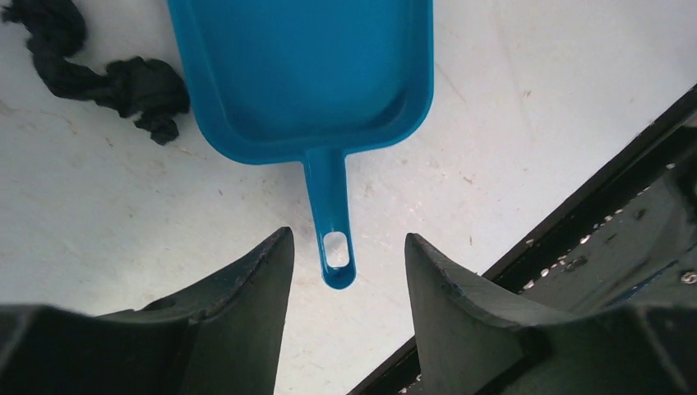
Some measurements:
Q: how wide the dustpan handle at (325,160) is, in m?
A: 0.019 m
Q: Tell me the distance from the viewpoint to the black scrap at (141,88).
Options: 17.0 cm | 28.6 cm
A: 17.0 cm
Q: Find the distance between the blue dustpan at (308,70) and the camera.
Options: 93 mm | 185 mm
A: 185 mm
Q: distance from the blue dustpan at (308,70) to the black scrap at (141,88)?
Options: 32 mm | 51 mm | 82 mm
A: 82 mm
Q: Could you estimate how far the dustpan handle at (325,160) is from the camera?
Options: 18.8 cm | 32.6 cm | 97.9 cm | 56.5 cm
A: 18.8 cm
